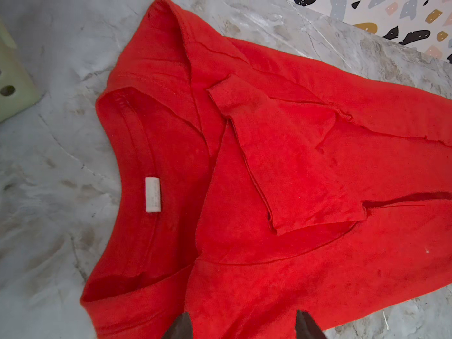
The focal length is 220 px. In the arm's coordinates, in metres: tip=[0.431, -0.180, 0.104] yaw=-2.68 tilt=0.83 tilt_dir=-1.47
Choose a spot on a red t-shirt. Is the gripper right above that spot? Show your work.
Red t-shirt: pixel (334, 199)
Spot straight below the gripper: (207, 303)
Gap right in the picture: about 0.117 m
Gap up in the picture: about 0.083 m
Picture right, in the arm's axes = (cos(yaw), sin(yaw)) = (cos(-2.68), sin(-2.68)) = (-0.895, -0.445)
Picture up, in the arm's axes = (-sin(yaw), cos(yaw)) = (0.445, -0.895)
Move = gap right * picture right + gap up * picture up = 0.117 * (-0.895, -0.445) + 0.083 * (0.445, -0.895) = (-0.068, -0.126) m
Target = tip + move = (0.431, -0.180) + (-0.068, -0.126) = (0.363, -0.306) m
Distance to move = sqrt((-0.068)^2 + (-0.126)^2) = 0.143 m
Lined up (within 0.02 m)? 0.143 >= 0.02, so no
